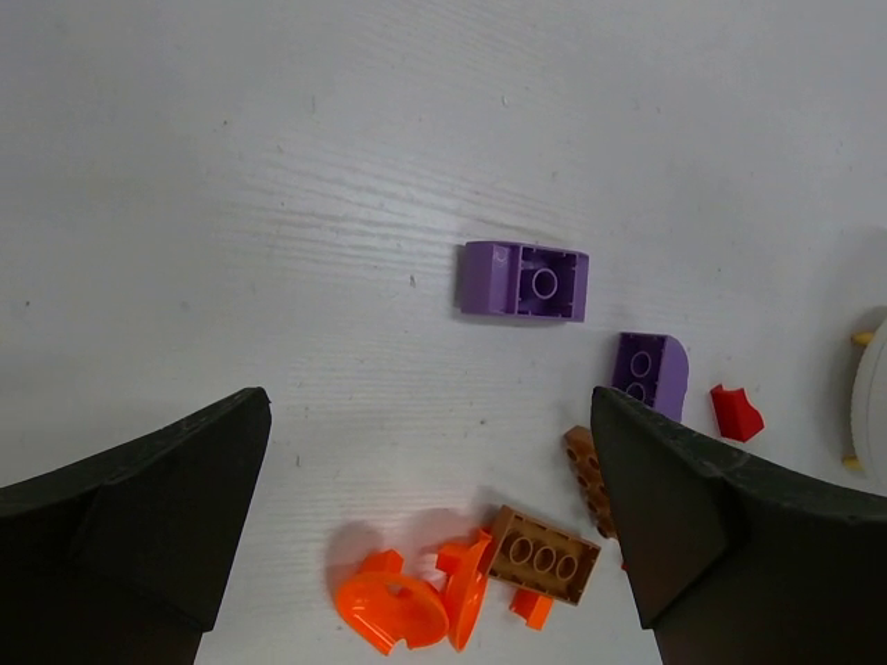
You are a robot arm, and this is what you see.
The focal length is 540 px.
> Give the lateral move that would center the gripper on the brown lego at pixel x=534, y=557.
Just about 2 in right.
